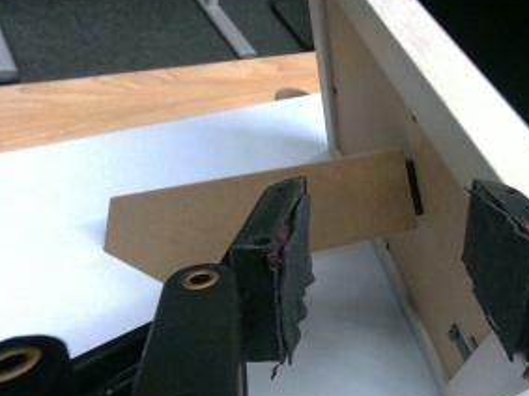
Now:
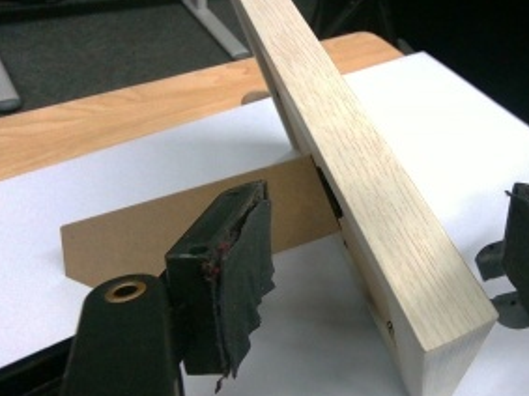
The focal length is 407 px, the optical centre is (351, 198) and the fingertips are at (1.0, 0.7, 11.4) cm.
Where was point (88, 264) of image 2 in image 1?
[132, 240]
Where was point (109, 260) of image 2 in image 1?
[156, 237]
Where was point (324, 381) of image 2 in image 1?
[365, 382]
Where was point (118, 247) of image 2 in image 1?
[170, 225]
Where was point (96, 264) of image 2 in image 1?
[141, 240]
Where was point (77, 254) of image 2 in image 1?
[122, 229]
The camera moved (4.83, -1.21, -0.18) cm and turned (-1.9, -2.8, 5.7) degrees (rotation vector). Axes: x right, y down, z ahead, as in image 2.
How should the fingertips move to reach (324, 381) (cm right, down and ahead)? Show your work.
In image 1: (365, 382)
Lens distortion: small
With the camera's turn undone = (365, 382) rotated by (1.9, 2.8, -5.7) degrees = (402, 363)
Shift in x = 402 − 324 = 78 px
Pixels from centre = 402 − 351 = 51 px
Depth = (focal length × move right − pixels from centre × move ahead) ÷ shift = (407 × 4.83 − 51 × (-0.18)) ÷ 78 = (1965.81 − (-9.18)) ÷ 78 = 1974.99 ÷ 78 = 25.3 cm
Right of the camera = (x − centre x) × depth ÷ focal length = (324 − 351) × 25.3 ÷ 407 = -1.7 cm
Down from the camera = (y − centre y) × depth ÷ focal length = (381 − 198) × 25.3 ÷ 407 = 11.4 cm
From the fingertips = (right, down, depth) − fingertips = (-1.7, 11.4, 25.3) − (1.0, 0.7, 11.4) = (-2.7, 10.7, 13.9) cm
Between the fingers? no
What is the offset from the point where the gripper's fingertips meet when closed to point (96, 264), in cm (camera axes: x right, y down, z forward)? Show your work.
In image 1: (141, 240)
Lens distortion: small
With the camera's turn undone = (141, 240) rotated by (1.9, 2.8, -5.7) degrees = (171, 245)
Shift in x = 171 − 96 = 75 px
Pixels from centre = 171 − 351 = -180 px
Depth = (focal length × move right − pixels from centre × move ahead) ÷ shift = (407 × 4.83 − (-180) × (-0.18)) ÷ 75 = (1965.81 − 32.4) ÷ 75 = 1933.41 ÷ 75 = 25.8 cm
Right of the camera ≈ -16.3 cm
Down from the camera ≈ 4.2 cm
From the fingertips = (right, down, depth) − fingertips = (-16.3, 4.2, 25.8) − (1.0, 0.7, 11.4) = (-17.3, 3.5, 14.4) cm
Between the fingers? no
